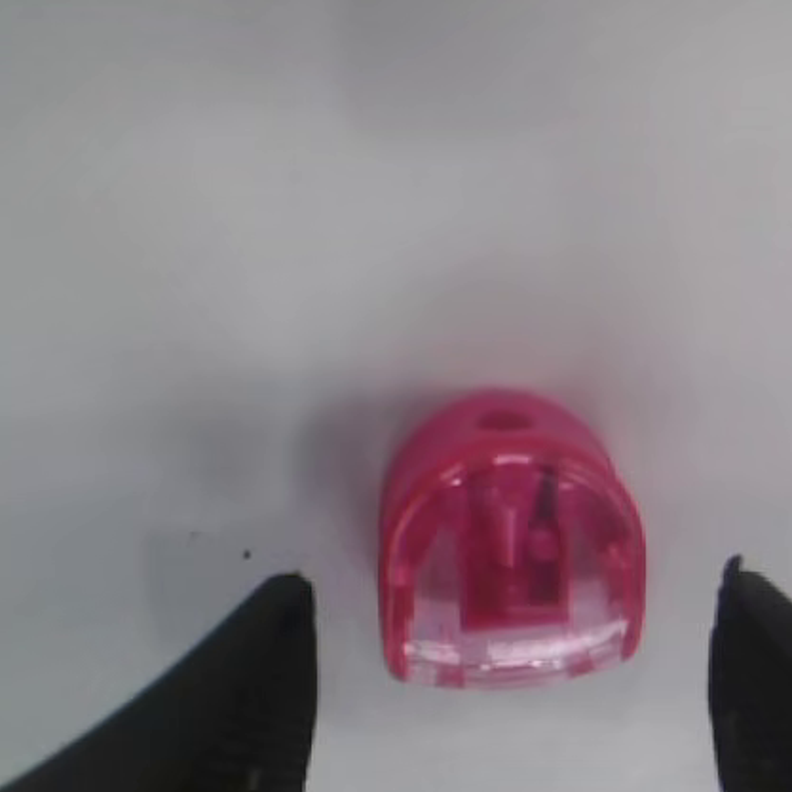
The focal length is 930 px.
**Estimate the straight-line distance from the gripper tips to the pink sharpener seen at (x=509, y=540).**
1.3 cm

